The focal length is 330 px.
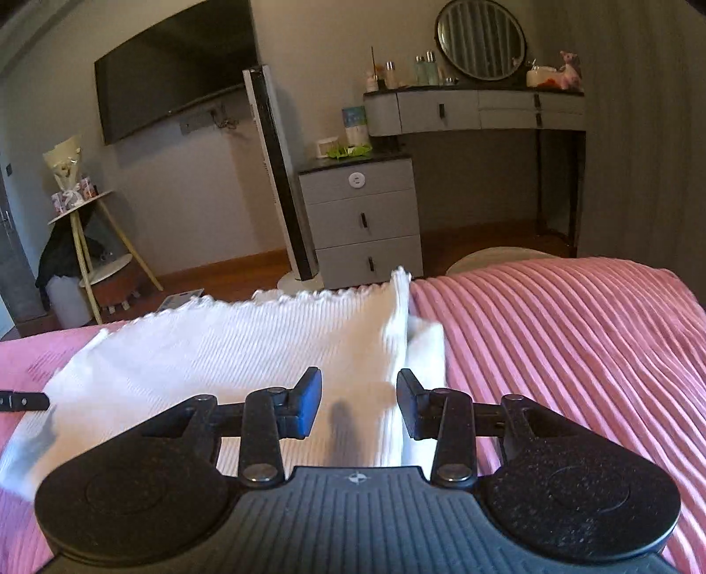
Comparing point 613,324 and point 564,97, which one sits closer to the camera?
point 613,324

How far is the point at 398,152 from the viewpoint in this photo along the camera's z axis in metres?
1.120

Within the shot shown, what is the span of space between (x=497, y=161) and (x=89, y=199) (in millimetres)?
2111

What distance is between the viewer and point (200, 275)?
1.795 metres

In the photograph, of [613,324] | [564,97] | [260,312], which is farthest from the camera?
[564,97]

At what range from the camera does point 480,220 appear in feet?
5.302

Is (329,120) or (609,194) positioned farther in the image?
(329,120)

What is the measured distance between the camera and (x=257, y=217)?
5.439 ft

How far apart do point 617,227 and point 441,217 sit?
34.75 inches

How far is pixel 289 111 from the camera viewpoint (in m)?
1.304

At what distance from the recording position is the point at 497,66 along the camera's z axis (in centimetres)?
112.0

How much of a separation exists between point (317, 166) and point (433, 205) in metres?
0.685

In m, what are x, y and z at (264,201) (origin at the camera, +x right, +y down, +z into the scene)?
(-0.503, -0.511, 1.615)

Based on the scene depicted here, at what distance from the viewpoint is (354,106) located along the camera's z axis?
128.6cm

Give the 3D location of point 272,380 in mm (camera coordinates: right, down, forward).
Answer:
(-71, 64, 252)

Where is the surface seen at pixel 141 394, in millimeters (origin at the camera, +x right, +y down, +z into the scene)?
(-205, 88, 249)

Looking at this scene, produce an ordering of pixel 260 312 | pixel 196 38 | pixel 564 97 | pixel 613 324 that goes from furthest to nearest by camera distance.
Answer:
pixel 196 38
pixel 564 97
pixel 260 312
pixel 613 324

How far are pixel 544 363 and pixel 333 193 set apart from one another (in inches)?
41.16

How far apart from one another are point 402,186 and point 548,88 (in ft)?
2.402

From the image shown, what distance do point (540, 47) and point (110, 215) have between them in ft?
7.993

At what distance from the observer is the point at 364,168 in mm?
1092

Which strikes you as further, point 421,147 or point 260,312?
point 421,147

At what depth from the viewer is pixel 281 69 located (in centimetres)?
119.8
